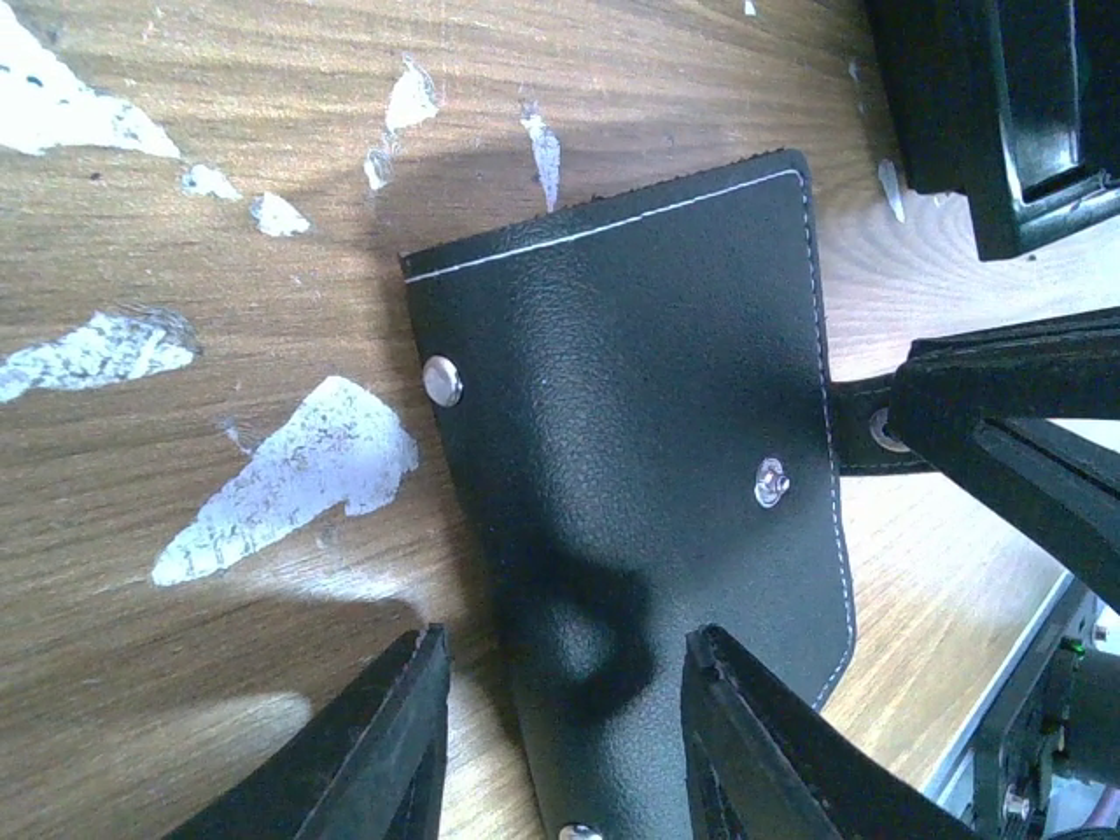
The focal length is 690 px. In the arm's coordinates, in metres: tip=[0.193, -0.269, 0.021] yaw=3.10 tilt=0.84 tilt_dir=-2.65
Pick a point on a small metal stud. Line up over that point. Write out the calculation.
Small metal stud: pixel (441, 375)
Where the gripper would land: (562, 673)
Error right in the picture: about -0.017 m
Error up in the picture: about 0.041 m
Picture right, in the arm's axes = (cos(yaw), sin(yaw)) = (cos(3.10), sin(3.10)) = (-0.999, 0.042)
Picture up, in the arm's axes = (-sin(yaw), cos(yaw)) = (-0.042, -0.999)
Move = error right * picture right + error up * picture up = -0.017 * (-0.999, 0.042) + 0.041 * (-0.042, -0.999) = (0.015, -0.042) m
Goal = tip + move = (0.193, -0.269) + (0.015, -0.042) = (0.208, -0.311) m
Distance to move = sqrt(0.015^2 + (-0.042)^2) = 0.045 m
Lined up before the move (within 0.02 m)? 0.045 >= 0.02, so no
